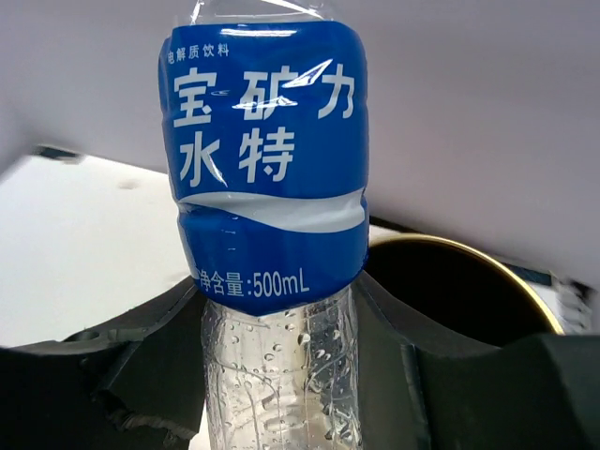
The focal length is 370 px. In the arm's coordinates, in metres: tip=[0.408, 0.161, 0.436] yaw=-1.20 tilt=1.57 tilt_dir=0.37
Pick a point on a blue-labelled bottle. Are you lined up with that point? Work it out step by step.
Blue-labelled bottle: at (263, 77)
Going straight down, the gripper lands at: (284, 271)
Error right in the picture ~ -0.002 m
Error up in the picture ~ 0.003 m
Picture right, in the arm's axes = (cos(yaw), sin(yaw)) = (cos(-1.20), sin(-1.20)) = (0.362, -0.932)
Picture up, in the arm's axes = (-sin(yaw), cos(yaw)) = (0.932, 0.362)
Move = error right * picture right + error up * picture up = -0.002 * (0.362, -0.932) + 0.003 * (0.932, 0.362) = (0.002, 0.003) m
Target = tip + move = (0.408, 0.161) + (0.002, 0.003) = (0.410, 0.164) m
Length of the move = sqrt(0.002**2 + 0.003**2) = 0.004 m
Lined up (within 0.02 m)? 0.004 < 0.02, so yes
